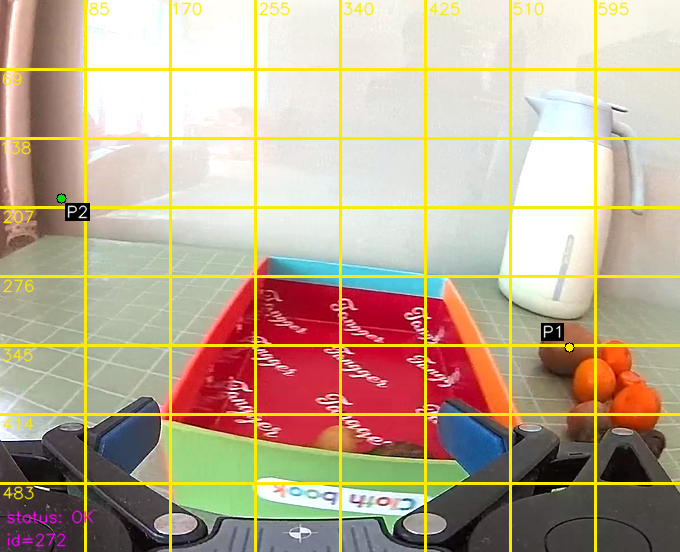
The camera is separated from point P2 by sixty centimetres.
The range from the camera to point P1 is thirty-two centimetres.
